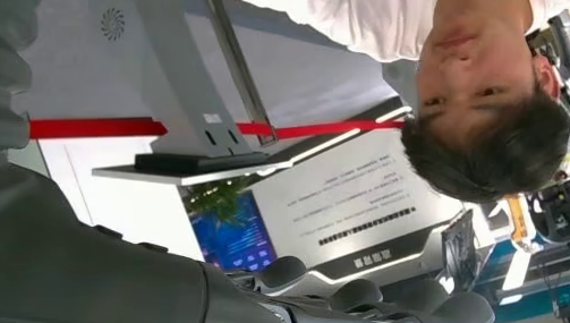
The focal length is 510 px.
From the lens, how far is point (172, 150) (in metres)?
1.48

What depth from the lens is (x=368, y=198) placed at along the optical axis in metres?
9.20

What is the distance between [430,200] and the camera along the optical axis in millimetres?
8607

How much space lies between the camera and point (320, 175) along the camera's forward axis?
963.6 centimetres

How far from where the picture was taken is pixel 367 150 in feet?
29.87

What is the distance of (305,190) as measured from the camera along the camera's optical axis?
985.3 cm

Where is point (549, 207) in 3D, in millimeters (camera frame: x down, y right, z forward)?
(189, 1072, 1906)

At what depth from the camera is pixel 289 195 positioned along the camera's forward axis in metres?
10.05

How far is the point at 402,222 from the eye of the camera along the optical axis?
29.221ft

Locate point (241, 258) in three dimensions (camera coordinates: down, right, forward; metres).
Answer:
(1.971, -0.825, 10.368)

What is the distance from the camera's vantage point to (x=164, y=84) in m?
1.46
